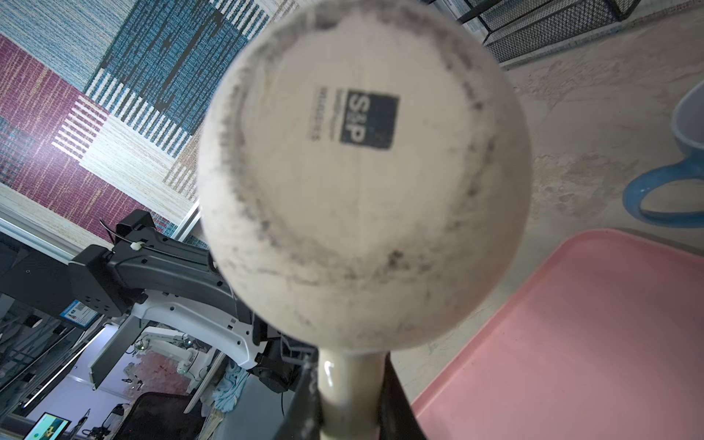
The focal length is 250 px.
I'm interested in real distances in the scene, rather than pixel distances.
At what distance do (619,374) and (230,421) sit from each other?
0.859 meters

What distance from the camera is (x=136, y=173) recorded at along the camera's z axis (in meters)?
0.610

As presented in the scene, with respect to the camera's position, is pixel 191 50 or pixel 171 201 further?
pixel 171 201

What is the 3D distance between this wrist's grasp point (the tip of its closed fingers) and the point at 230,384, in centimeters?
90.3

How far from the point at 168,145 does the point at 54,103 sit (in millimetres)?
225

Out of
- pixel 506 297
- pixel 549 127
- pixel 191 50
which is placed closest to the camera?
pixel 506 297

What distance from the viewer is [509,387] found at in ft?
0.800

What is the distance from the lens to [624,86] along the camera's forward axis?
33.0 cm

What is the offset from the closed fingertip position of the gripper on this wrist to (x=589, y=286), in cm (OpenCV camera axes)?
(23.3, 1.2, 14.3)

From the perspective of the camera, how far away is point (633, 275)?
0.218 meters

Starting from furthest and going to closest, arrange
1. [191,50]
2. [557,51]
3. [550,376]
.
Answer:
[191,50]
[557,51]
[550,376]

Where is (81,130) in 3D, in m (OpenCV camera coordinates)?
(-0.609, -0.184, 0.566)

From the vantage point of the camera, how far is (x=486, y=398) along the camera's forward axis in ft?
0.833

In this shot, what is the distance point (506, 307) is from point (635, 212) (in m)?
0.142

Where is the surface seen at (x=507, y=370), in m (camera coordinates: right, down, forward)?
(0.163, 0.147, 0.252)

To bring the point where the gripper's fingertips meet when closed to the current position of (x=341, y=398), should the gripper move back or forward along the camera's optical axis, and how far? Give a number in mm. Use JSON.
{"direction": "back", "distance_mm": 35}

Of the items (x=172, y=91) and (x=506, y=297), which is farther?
(x=172, y=91)

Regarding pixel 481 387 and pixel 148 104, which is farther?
pixel 148 104

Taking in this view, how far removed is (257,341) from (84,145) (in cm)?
61.1

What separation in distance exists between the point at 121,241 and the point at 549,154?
0.595 meters

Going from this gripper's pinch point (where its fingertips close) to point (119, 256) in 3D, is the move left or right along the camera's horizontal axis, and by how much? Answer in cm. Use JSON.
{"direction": "left", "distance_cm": 27.9}

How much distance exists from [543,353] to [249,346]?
1.256 ft

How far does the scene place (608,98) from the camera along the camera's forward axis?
339mm

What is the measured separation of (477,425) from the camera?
247 millimetres

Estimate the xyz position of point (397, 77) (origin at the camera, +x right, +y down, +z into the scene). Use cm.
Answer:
(0.9, -2.5, 4.8)

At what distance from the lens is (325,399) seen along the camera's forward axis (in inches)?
2.41

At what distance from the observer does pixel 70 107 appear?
552 millimetres
